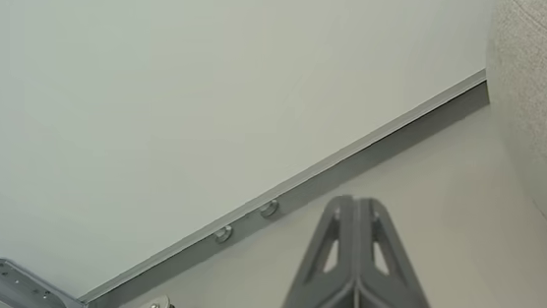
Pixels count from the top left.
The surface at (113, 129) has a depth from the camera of 74cm.
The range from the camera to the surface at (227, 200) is 83cm.
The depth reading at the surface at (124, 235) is 86cm.
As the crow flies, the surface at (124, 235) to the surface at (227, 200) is 19cm.
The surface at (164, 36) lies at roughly 66cm from the camera.
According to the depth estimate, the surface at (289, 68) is 69cm from the camera.
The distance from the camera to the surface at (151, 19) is 65cm.
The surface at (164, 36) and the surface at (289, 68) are 17cm apart.
